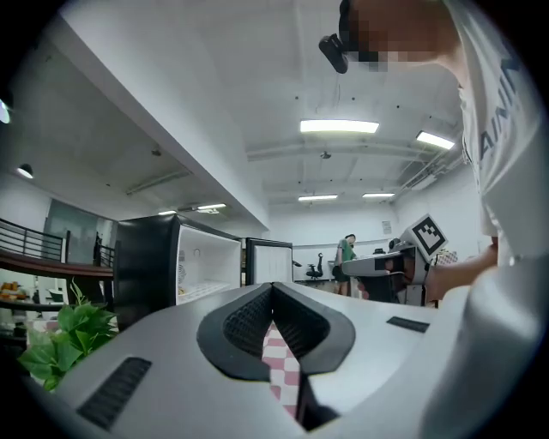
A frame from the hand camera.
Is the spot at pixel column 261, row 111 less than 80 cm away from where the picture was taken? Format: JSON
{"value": false}
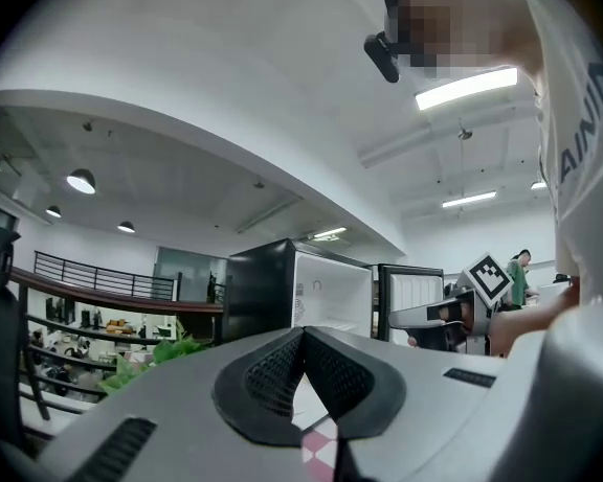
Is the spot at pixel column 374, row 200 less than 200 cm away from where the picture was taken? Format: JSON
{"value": false}
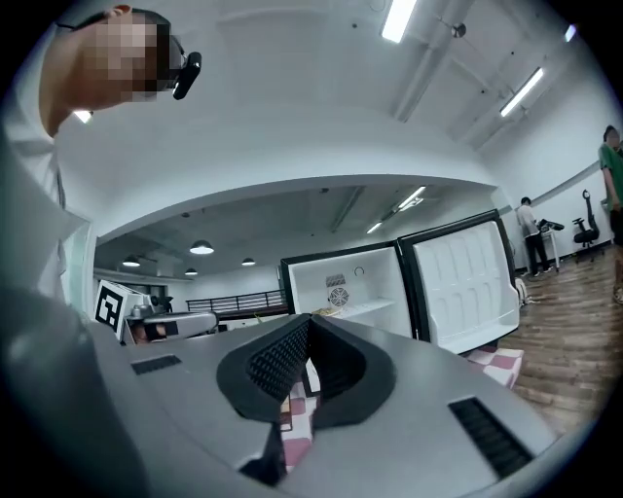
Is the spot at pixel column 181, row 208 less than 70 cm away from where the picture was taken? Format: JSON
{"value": false}
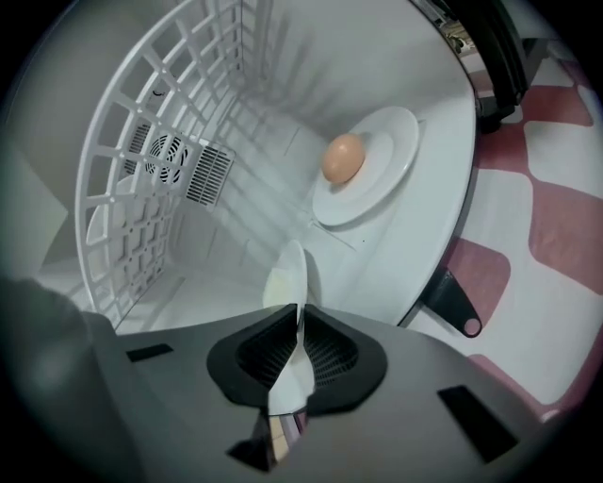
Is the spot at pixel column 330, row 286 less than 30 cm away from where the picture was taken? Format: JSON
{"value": true}
